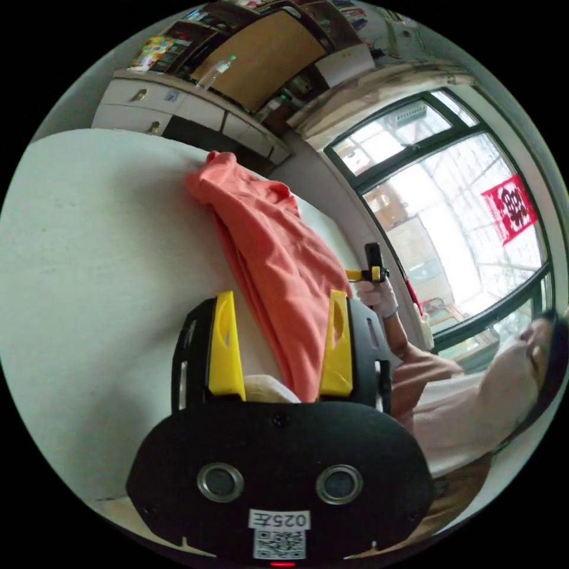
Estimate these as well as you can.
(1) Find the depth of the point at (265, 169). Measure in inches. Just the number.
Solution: 44.9
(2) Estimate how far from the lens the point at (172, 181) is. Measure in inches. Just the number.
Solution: 5.6
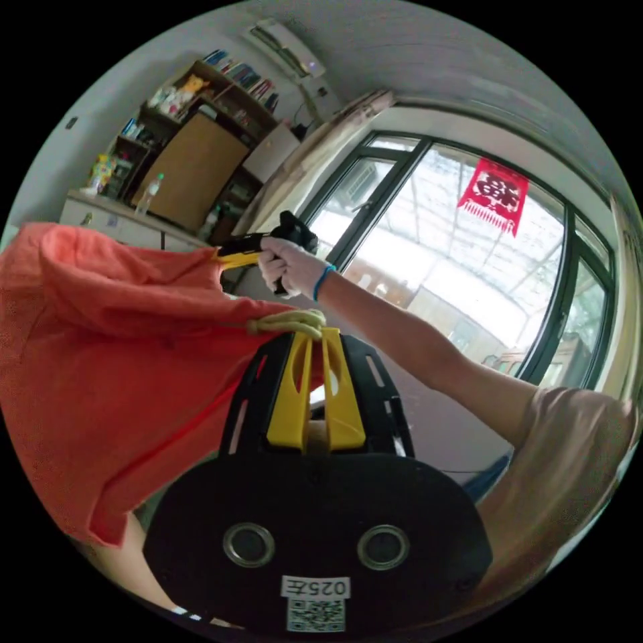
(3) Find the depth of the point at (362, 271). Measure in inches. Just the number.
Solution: 50.2
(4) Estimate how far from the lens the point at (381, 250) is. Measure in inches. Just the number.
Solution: 48.3
